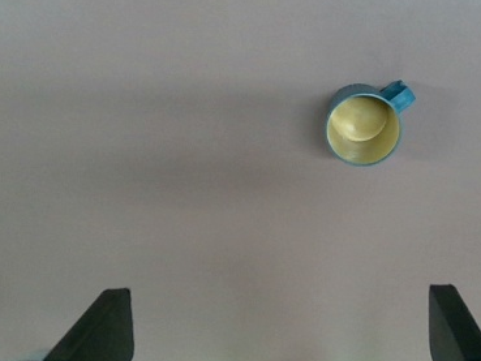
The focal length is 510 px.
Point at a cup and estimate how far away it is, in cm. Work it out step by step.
Position in the image: (365, 112)
Edge pixels: (370, 85), (370, 164)
Apparent size = 164 - 85 = 79 px
Real size ≈ 9.4 cm
Distance = focal length * real size / apparent size = 510 * 9.4 / 79 = 60.7 cm
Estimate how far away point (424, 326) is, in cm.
69.1
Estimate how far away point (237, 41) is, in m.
0.623
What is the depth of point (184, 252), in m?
0.685
